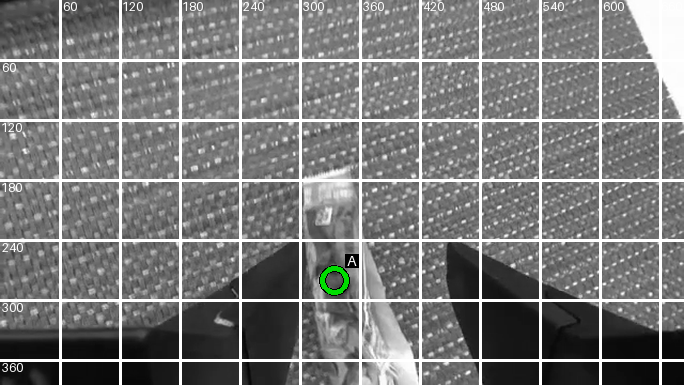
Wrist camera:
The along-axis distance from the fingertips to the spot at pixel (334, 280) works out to 1.3cm.
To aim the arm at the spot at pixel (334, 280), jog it 1.4cm left and 1.8cm down.
